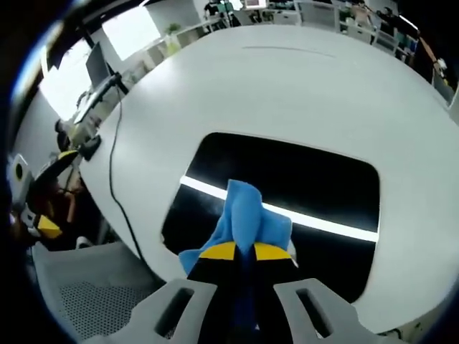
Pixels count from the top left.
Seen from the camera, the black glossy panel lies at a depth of five inches.
